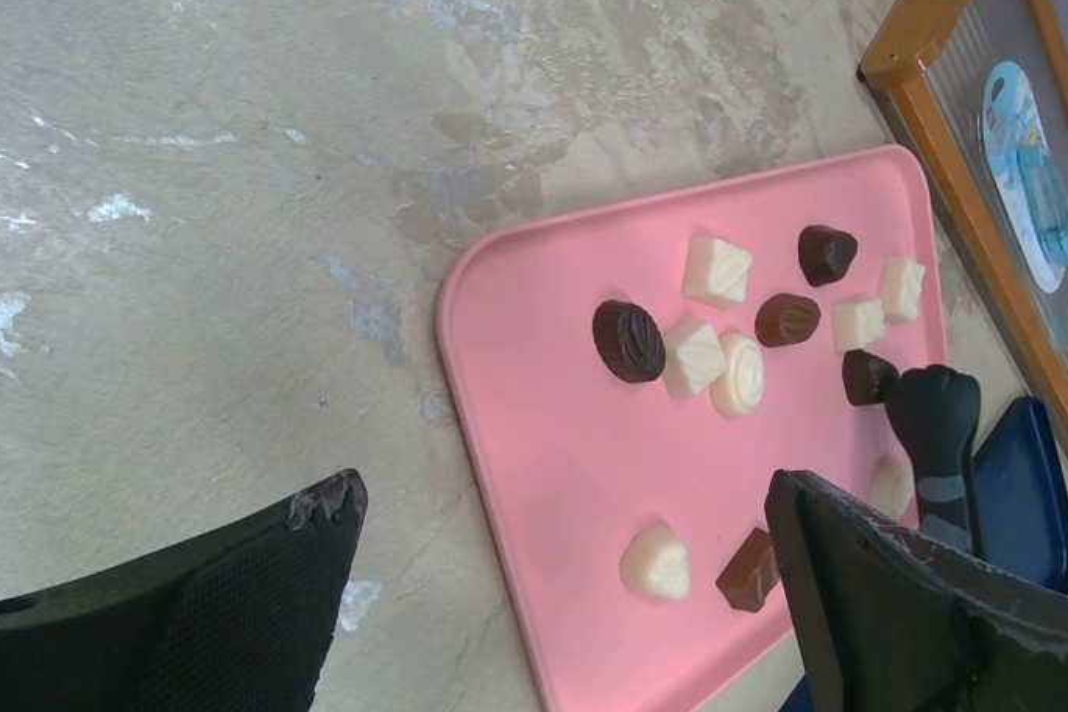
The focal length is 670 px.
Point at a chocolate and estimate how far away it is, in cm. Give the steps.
Pixel: (630, 343)
Edge pixels: (629, 304), (629, 382)
Span in the image = 382 - 304 = 78 px
True span ≈ 3.1 cm
Distance = focal length * true span / span in the image = 670 * 3.1 / 78 = 26.6 cm
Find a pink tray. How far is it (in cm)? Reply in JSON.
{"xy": [602, 458], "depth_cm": 27.2}
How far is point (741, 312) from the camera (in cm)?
31.3
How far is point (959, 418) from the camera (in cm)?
33.4
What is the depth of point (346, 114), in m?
0.21
